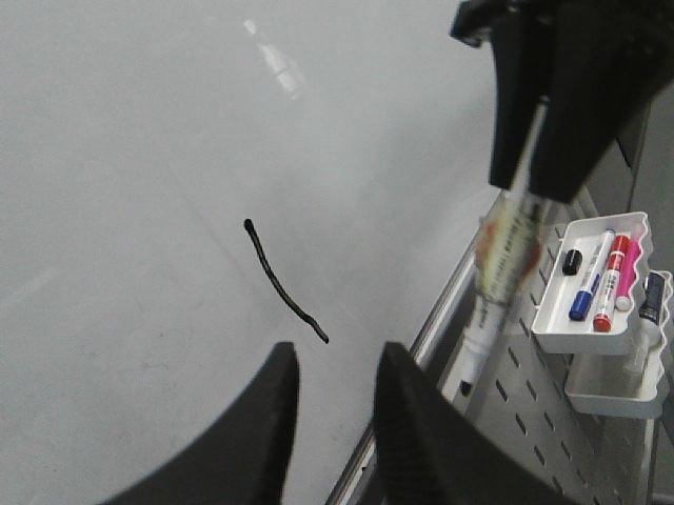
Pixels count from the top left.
Pushing the white tray at pixel (560, 336) rightward: does that bring it nearer the image centre? Return JSON.
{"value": "no"}
I want a half-size crop that excludes the white tray at pixel (560, 336). Which half do I discard, left or right? Return JSON.
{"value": "right"}
